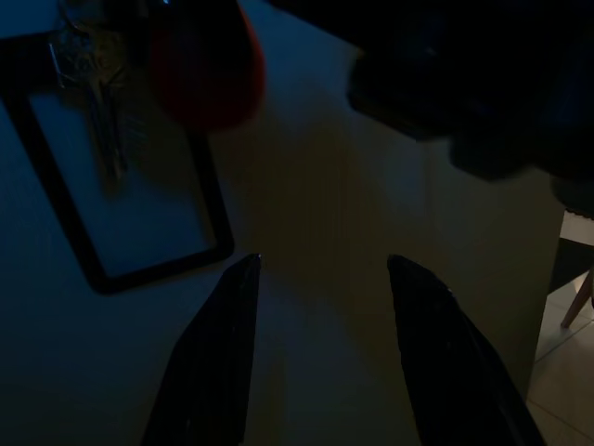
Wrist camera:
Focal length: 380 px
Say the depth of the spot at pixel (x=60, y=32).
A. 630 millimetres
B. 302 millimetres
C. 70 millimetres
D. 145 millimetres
D
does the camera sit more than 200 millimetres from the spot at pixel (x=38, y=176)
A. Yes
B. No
B
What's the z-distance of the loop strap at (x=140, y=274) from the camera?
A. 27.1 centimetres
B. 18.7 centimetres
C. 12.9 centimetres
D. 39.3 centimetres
B
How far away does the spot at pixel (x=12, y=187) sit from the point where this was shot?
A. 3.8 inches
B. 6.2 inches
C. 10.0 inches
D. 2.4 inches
B
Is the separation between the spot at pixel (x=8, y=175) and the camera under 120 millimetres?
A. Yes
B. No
B
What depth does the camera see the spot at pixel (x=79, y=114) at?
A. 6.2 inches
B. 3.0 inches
A
